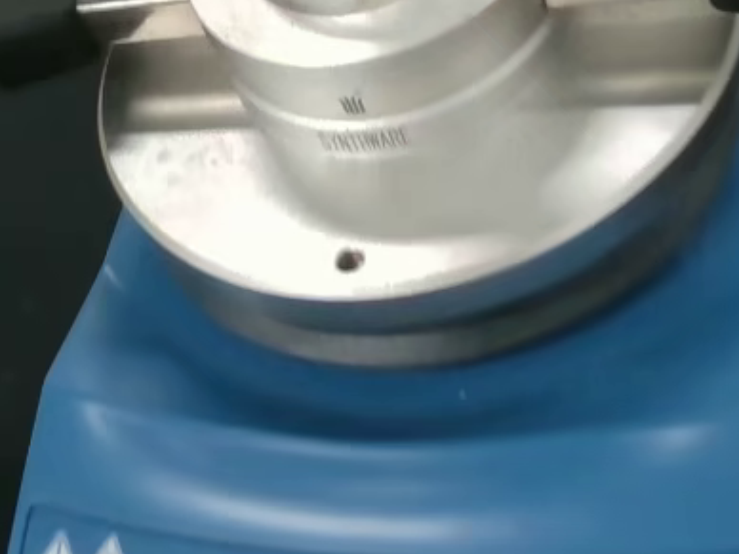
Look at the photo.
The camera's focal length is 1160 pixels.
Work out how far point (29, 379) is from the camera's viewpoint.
About 34.0 cm.
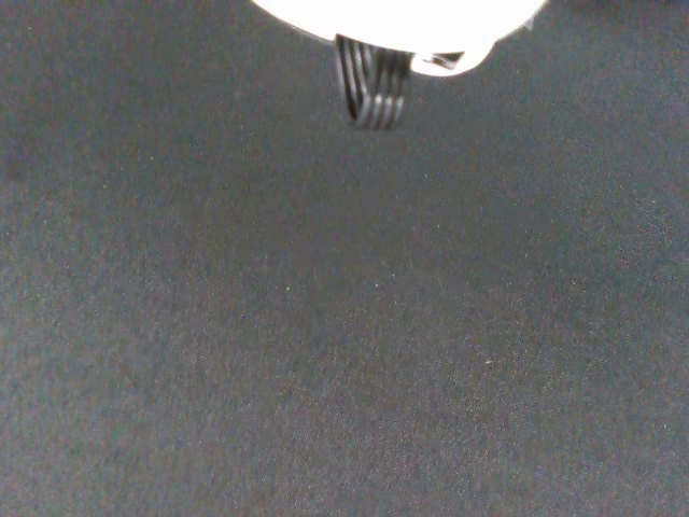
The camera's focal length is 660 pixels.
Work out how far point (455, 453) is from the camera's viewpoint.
About 21.6 cm.
